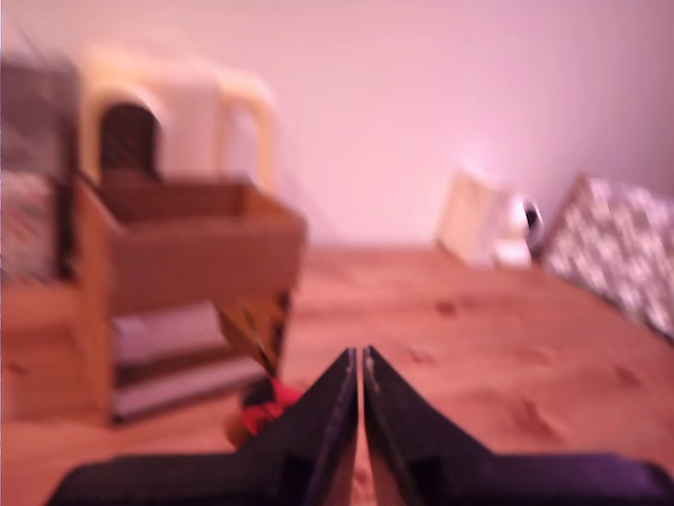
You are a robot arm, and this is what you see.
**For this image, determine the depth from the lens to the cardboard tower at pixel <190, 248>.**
about 0.343 meters

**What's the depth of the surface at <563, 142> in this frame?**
about 0.891 meters

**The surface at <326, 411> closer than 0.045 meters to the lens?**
no

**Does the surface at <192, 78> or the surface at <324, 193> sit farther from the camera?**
the surface at <324, 193>

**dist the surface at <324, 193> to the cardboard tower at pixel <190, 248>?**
about 0.430 meters

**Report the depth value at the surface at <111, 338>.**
about 0.347 meters

